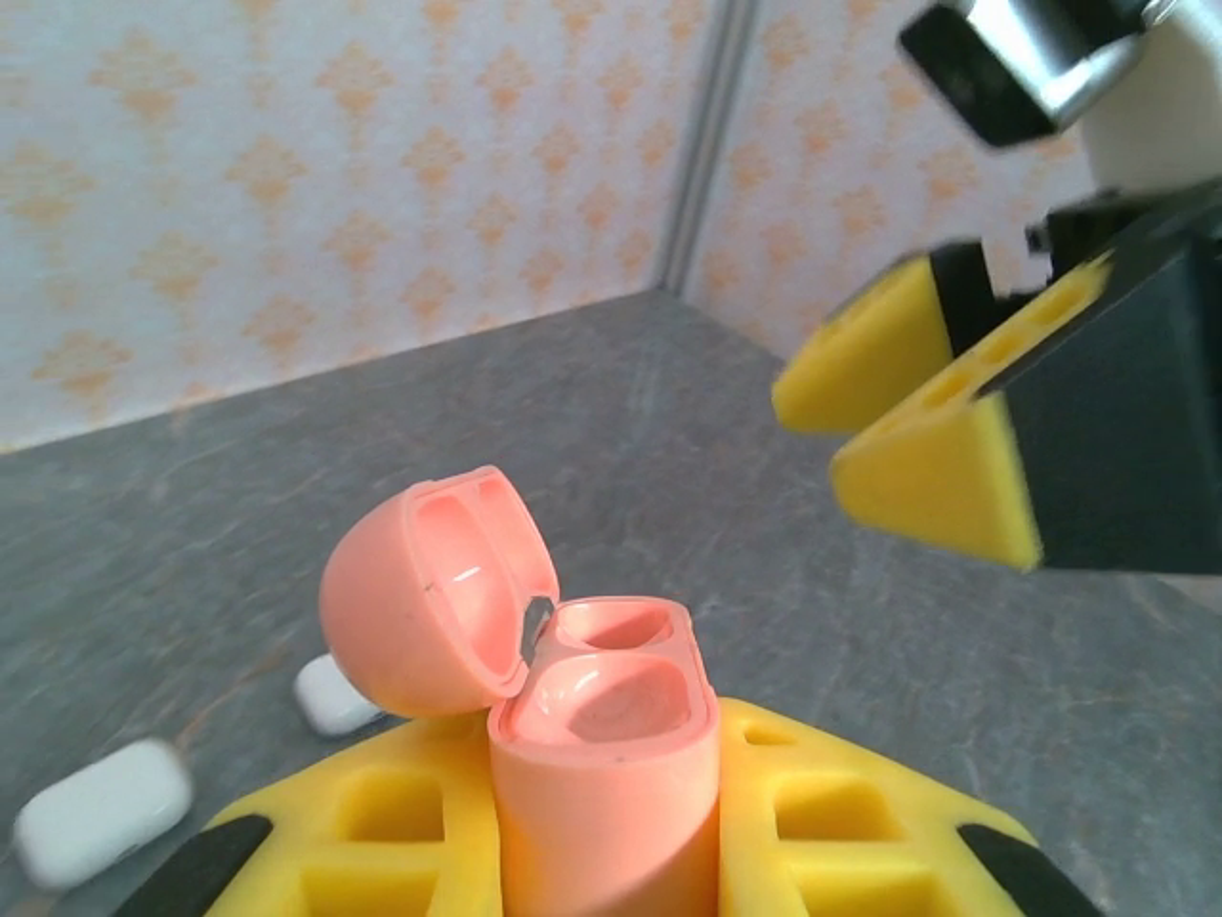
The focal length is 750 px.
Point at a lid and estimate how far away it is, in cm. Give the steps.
Position in the image: (430, 583)
Opposite edges: (389, 500), (491, 703)
Span in the image = sqrt((491 - 389)^2 + (703 - 500)^2) = 227 px
True span: about 2.0 cm
Distance = focal length * true span / span in the image = 750 * 2.0 / 227 = 6.6 cm
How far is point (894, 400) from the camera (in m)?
0.23
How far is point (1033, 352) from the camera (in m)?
0.13
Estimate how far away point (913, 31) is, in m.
0.17
